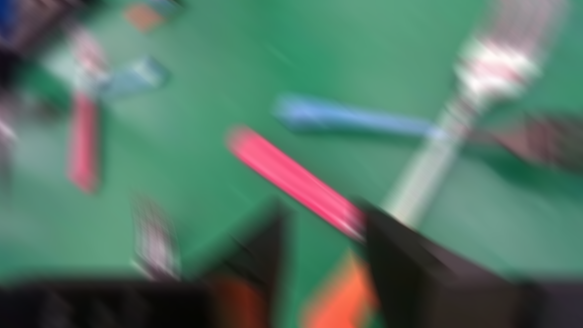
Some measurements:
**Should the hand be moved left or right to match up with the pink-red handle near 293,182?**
Left, judging by the image.

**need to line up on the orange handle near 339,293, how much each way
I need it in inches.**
You'd go 0.4 in to the right and 1.8 in down.

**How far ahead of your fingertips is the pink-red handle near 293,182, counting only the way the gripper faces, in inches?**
Close to 2.1 in.

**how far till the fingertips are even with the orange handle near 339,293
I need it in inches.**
About 0.4 in.

